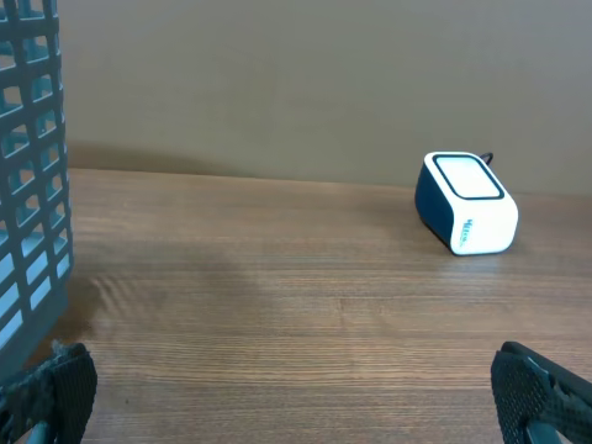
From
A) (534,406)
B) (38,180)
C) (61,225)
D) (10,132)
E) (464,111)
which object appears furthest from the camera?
(464,111)

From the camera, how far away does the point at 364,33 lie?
531 millimetres

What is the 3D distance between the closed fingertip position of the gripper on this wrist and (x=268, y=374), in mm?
227

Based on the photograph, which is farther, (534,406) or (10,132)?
(10,132)

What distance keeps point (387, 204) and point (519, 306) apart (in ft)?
0.77

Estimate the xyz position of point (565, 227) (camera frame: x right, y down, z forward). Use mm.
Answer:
(389, 8, 572)

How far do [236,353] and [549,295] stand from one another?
33.8 centimetres

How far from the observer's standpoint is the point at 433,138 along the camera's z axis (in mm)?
614

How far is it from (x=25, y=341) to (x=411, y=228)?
43.0 centimetres

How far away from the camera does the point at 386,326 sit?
1.193 feet

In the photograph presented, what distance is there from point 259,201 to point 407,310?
258mm

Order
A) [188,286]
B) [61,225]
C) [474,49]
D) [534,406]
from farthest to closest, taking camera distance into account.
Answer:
[474,49], [188,286], [61,225], [534,406]

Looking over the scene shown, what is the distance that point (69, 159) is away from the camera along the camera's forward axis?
607 millimetres

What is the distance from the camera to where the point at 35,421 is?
75 mm

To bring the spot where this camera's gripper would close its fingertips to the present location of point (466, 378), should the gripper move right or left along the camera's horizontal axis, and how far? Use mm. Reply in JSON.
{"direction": "right", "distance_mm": 138}

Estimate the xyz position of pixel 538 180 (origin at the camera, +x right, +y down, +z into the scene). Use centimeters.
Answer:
(40.3, -6.9, 66.1)

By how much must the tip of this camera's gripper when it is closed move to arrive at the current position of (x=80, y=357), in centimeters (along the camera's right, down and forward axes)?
(-4.8, -0.3, -0.5)

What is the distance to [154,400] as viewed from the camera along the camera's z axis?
0.28 metres

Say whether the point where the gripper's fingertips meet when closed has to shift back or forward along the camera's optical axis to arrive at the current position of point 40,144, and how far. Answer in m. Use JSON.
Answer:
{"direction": "forward", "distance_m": 0.160}

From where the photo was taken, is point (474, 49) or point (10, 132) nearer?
point (10, 132)

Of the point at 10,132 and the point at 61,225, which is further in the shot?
the point at 61,225

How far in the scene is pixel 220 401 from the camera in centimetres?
28.2

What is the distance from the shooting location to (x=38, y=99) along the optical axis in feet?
0.81

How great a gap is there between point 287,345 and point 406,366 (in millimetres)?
98

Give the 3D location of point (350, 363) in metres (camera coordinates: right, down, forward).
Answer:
(0.044, 0.114, 0.323)

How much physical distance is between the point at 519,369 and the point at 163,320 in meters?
0.31

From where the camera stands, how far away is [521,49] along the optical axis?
550 millimetres
